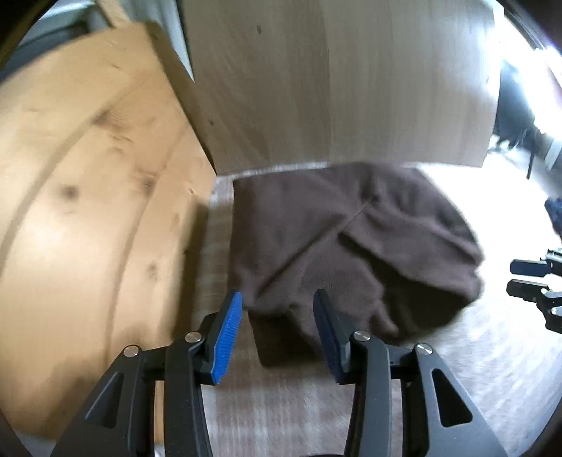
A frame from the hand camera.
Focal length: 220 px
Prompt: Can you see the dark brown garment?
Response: yes

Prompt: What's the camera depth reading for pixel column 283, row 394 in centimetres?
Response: roughly 14.9 cm

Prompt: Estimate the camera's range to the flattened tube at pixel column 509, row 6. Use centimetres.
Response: flattened tube not found

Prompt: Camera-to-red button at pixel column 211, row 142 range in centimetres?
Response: can't see any red button

